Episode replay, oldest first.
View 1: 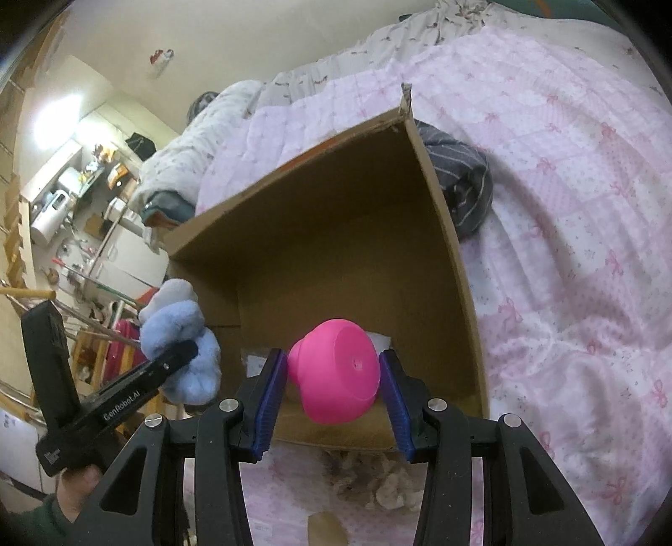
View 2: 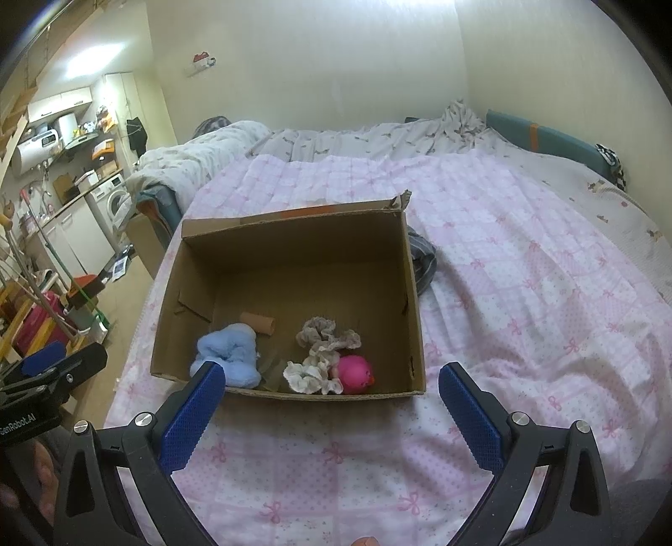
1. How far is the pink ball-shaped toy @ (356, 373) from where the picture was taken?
25.5 cm.
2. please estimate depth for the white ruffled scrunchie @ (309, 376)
24.9 cm.
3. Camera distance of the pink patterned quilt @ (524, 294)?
30.2 cm.
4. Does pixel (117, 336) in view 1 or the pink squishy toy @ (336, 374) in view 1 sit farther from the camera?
Pixel (117, 336) in view 1.
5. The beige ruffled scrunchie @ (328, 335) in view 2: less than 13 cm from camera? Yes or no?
No.
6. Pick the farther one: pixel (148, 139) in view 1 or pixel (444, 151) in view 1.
Pixel (148, 139) in view 1.
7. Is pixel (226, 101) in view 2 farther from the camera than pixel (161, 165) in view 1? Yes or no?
Yes.
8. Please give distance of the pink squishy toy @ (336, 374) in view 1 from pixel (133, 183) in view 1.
339.4 cm.
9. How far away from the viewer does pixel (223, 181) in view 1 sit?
56.8 cm.
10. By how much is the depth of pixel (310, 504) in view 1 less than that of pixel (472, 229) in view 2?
24.9 cm.
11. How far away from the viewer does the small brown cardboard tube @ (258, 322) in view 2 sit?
33.4 cm.
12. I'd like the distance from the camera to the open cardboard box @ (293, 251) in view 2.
32.8 cm.
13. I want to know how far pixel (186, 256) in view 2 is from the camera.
30.4 cm.
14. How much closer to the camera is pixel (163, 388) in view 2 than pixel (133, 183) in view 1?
186.8 cm.
